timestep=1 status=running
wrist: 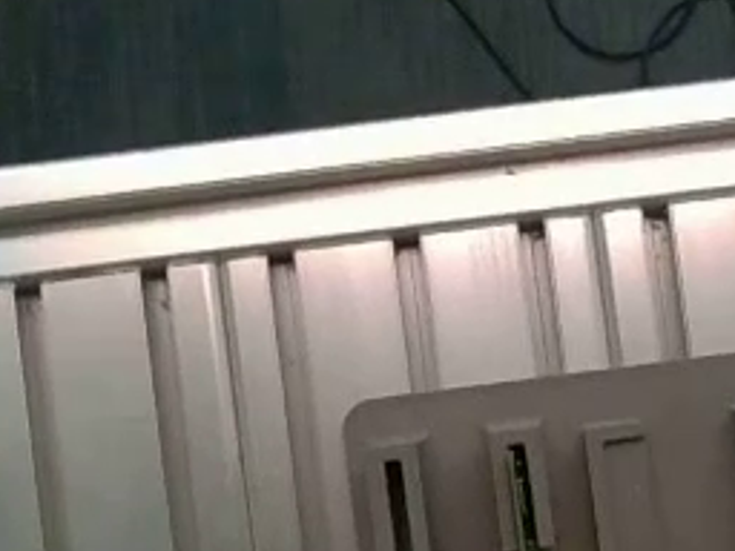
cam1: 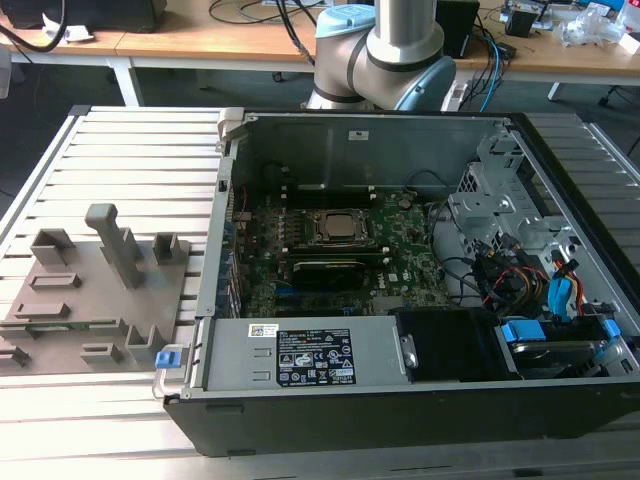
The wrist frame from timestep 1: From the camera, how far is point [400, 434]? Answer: 35.0cm
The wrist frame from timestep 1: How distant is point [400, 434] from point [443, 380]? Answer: 2.3cm
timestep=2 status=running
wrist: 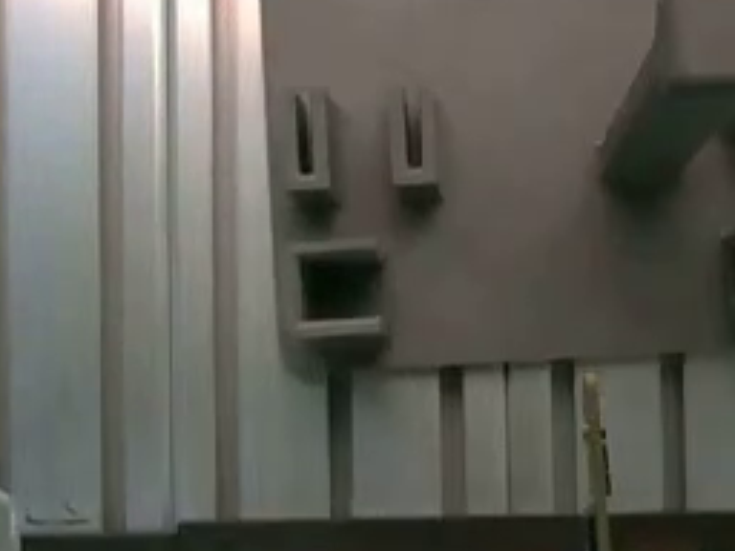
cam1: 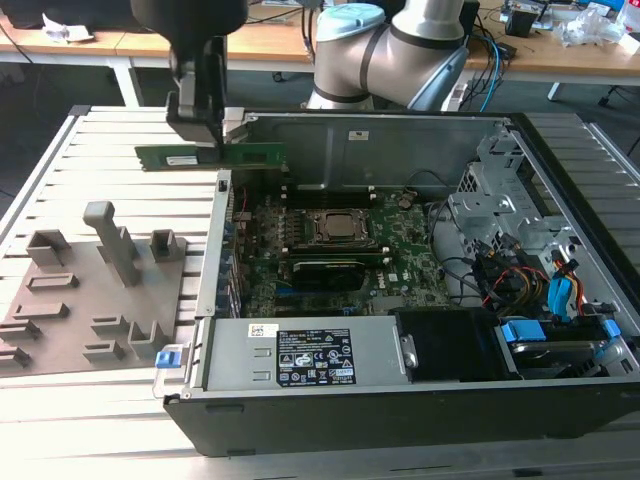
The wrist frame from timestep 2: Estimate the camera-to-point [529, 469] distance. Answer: 39.9cm
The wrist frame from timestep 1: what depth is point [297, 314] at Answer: 37.1cm
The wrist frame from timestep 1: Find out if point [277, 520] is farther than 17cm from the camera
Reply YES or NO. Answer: YES
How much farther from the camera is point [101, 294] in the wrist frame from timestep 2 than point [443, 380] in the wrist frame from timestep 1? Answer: 6.3cm
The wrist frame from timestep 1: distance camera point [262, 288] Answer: 37.1cm
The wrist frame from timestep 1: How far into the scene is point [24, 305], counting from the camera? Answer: 38.4cm
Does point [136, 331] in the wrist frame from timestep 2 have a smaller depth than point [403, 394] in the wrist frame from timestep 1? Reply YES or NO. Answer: NO
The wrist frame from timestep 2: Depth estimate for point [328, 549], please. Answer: 38.9cm
